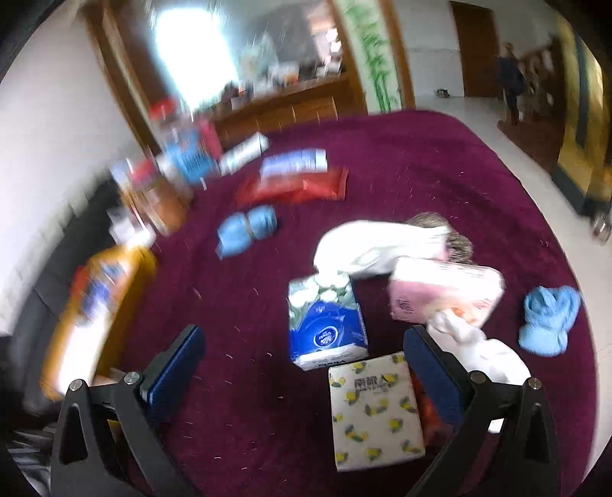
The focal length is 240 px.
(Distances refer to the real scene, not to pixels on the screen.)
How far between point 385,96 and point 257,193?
1.102 m

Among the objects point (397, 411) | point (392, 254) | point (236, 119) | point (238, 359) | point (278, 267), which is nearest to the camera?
point (397, 411)

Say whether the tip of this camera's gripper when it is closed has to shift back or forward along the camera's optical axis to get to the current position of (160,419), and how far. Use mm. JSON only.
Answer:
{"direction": "back", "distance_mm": 75}

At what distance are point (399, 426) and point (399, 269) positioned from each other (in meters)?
0.101

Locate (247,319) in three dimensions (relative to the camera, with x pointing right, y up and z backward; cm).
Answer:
(-5.8, -6.2, -22.7)

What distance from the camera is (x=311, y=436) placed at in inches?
5.30

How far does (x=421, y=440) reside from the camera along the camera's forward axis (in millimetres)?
91

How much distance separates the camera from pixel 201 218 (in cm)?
41.5

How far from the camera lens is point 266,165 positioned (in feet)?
1.571

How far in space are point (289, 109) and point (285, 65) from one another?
0.288 meters

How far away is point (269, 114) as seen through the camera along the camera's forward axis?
1.017 m

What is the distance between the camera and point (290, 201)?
0.336 metres

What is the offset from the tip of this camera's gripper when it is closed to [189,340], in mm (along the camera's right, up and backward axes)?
(-52, 0, 39)

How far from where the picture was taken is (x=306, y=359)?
15.6cm

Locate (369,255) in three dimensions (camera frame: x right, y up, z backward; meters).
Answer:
(0.046, 0.001, -0.162)

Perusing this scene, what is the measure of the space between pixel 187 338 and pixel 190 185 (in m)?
0.504

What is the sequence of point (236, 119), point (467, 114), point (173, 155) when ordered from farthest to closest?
point (467, 114) > point (236, 119) > point (173, 155)

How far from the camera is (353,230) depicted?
17.1 cm

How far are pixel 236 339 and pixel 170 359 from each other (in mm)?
146

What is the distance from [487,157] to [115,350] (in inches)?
24.96

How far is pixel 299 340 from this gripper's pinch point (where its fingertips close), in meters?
0.045

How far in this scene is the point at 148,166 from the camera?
0.338m

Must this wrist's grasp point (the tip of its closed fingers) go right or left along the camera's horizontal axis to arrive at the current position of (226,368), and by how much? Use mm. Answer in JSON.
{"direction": "left", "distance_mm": 75}

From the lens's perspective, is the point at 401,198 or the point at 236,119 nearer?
the point at 401,198

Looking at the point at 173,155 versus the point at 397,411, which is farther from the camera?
the point at 173,155

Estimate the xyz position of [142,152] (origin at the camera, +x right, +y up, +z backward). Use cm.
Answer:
(-132.9, 86.3, -145.2)

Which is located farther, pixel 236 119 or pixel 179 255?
pixel 236 119
